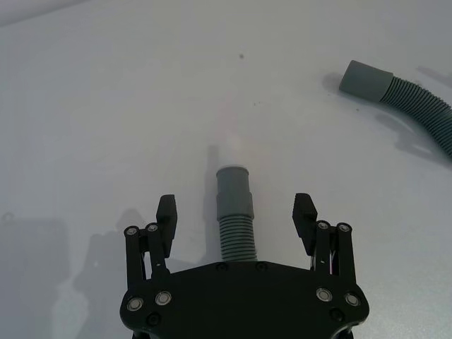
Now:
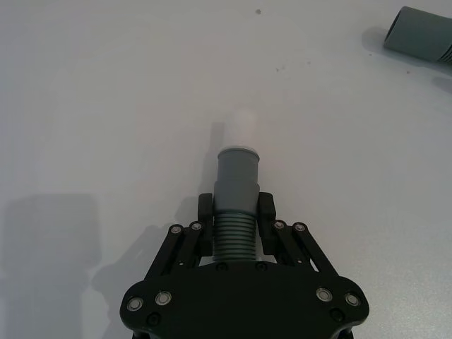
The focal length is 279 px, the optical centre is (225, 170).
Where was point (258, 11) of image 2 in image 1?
[241, 56]
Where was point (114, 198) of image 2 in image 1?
[123, 203]
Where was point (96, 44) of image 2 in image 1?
[109, 80]
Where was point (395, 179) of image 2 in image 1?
[344, 192]
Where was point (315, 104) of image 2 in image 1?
[284, 133]
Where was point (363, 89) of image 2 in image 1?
[322, 122]
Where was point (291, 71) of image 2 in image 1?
[266, 106]
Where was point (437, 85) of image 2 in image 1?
[379, 120]
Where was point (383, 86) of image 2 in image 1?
[338, 120]
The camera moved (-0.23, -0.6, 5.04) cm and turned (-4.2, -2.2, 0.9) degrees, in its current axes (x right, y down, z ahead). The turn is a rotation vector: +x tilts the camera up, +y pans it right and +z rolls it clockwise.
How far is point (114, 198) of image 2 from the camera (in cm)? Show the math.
Match in image 1: (123, 203)
Lens distortion: small
Corrected for the turn = (123, 203) rotated by (4.2, 2.2, -0.9) degrees = (136, 184)
Disparity in x = 136 - 114 = 22 px
Pixels from centre = 136 - 225 = -89 px
Depth = (focal length · move right - pixels from centre · move ahead) / disparity = (279 · (-0.23) - (-89) · 5.04) / 22 = (-64.17 - (-448.56)) / 22 = 384.39 / 22 = 17.5 cm
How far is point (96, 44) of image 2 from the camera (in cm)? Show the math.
Match in image 1: (109, 80)
Lens distortion: small
Corrected for the turn = (109, 80) rotated by (4.2, 2.2, -0.9) degrees = (117, 60)
Disparity in x = 117 - 96 = 21 px
Pixels from centre = 117 - 225 = -108 px
Depth = (focal length · move right - pixels from centre · move ahead) / disparity = (279 · (-0.23) - (-108) · 5.04) / 21 = (-64.17 - (-544.32)) / 21 = 480.15 / 21 = 22.9 cm
